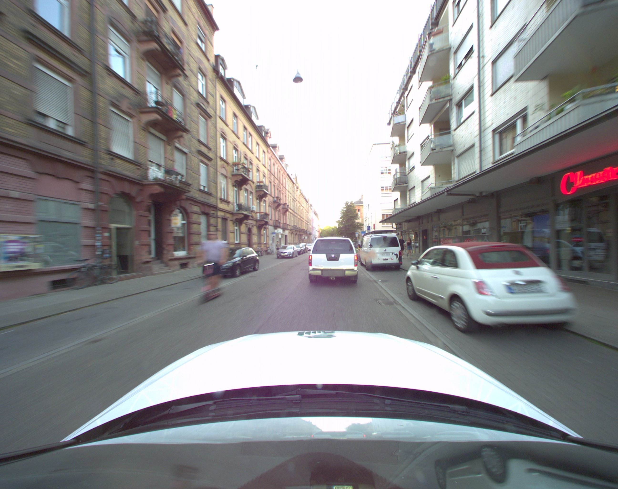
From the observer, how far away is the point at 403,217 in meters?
20.4

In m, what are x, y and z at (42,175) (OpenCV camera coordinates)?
(-8.78, -2.16, 7.48)

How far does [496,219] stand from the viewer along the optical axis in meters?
9.89

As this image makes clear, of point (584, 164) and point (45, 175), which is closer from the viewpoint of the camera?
point (584, 164)

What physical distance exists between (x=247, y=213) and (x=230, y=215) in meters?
1.67

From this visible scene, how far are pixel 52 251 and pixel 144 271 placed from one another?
3574mm

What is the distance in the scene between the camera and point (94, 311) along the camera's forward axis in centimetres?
562

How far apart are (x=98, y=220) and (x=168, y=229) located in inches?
151

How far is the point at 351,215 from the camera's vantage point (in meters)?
60.0

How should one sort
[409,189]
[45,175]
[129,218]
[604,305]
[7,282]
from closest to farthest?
[604,305]
[7,282]
[45,175]
[129,218]
[409,189]

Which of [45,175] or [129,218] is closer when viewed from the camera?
[45,175]

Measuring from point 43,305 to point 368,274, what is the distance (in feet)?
35.9

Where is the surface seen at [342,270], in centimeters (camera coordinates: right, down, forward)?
(99, 92, 793)

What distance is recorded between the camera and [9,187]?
6696 mm

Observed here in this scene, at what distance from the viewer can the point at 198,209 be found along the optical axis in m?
16.0

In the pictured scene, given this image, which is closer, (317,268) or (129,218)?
(317,268)

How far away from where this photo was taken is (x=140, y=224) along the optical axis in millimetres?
11109

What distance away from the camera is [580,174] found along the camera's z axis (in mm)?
6466

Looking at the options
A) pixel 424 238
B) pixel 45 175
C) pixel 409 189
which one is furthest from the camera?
pixel 409 189

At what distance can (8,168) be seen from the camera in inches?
263

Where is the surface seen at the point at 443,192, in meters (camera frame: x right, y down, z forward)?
(6.08, -2.31, 10.78)

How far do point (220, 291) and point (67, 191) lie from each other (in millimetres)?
6740

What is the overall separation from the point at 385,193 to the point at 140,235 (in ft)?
117
